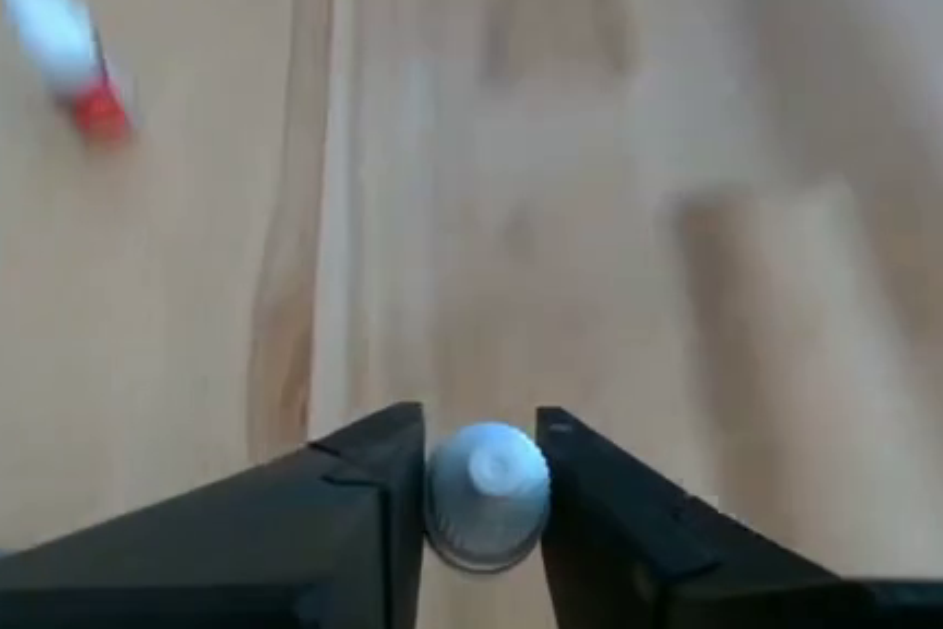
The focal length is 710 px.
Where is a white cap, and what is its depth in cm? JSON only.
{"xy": [487, 472], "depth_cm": 8.4}
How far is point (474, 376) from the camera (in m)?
0.157
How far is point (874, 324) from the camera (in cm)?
15.6
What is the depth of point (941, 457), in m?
0.143
